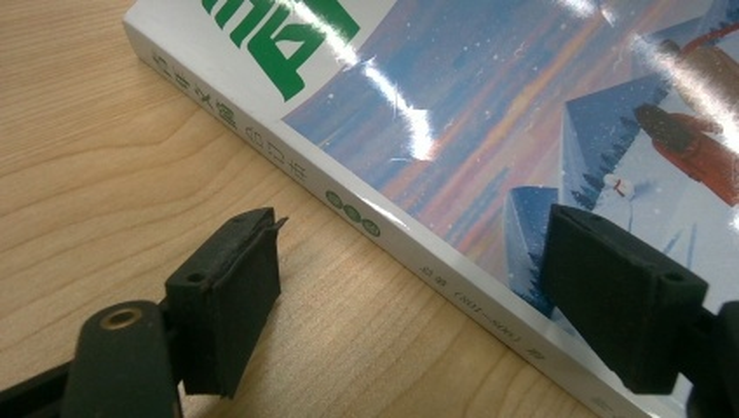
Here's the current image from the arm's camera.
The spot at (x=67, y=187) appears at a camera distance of 11cm.
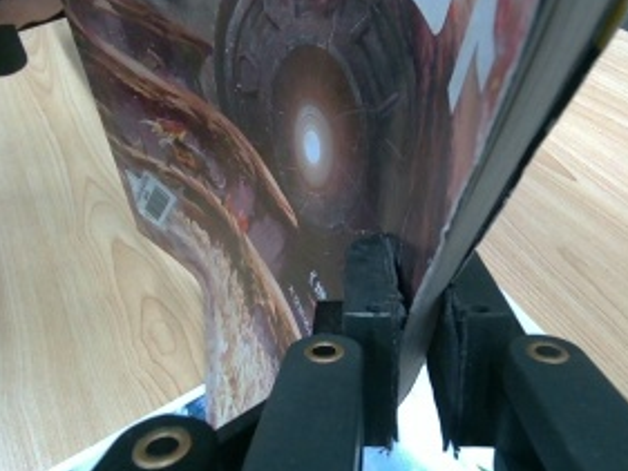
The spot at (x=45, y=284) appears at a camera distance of 32cm.
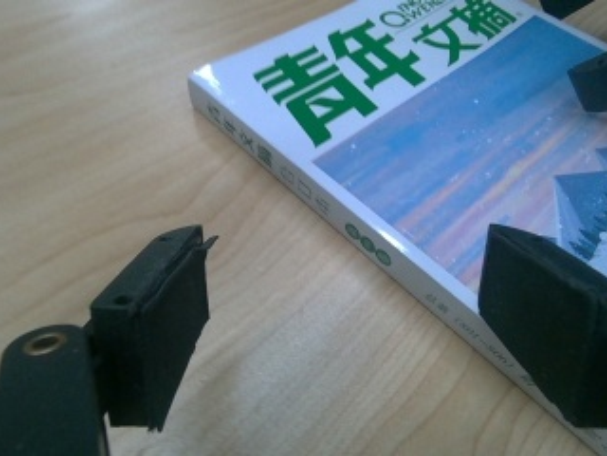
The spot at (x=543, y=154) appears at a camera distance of 17cm.
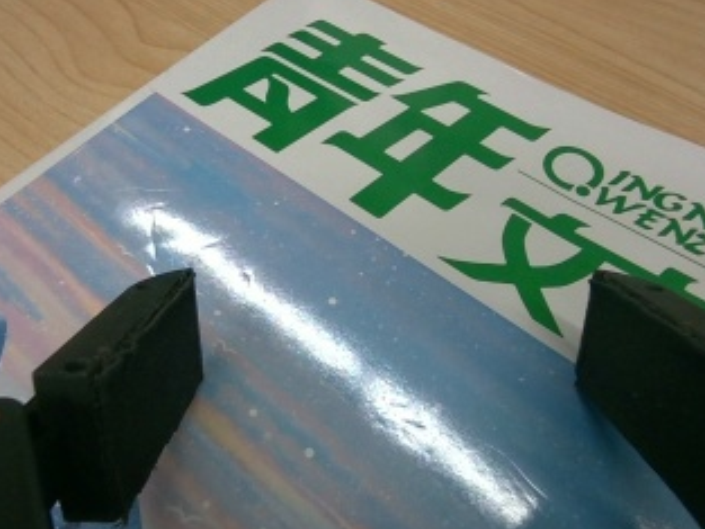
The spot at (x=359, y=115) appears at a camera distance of 14cm.
